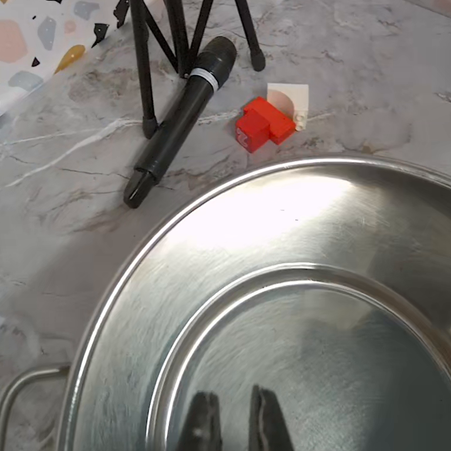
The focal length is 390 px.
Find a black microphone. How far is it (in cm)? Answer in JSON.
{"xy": [210, 72], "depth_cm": 46.6}
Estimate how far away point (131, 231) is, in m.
0.41
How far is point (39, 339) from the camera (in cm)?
35.5
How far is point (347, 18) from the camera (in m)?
0.56
